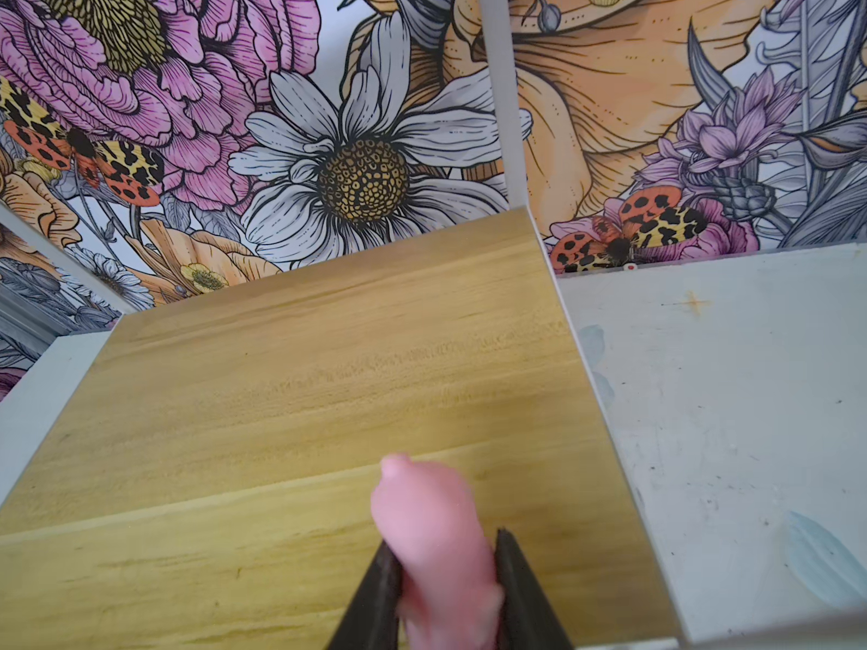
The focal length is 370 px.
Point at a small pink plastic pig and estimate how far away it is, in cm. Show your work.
Location: (423, 508)
Opposite edges: (400, 562), (487, 540)
Span in the image = √((487 − 400)² + (562 − 540)²) = 90 px
Actual span ≈ 2.0 cm
Distance from the camera = focal length × actual span / span in the image = 370 × 2.0 / 90 = 8.2 cm
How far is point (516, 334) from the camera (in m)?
0.168
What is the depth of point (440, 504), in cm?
8.5
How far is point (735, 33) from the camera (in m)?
0.259
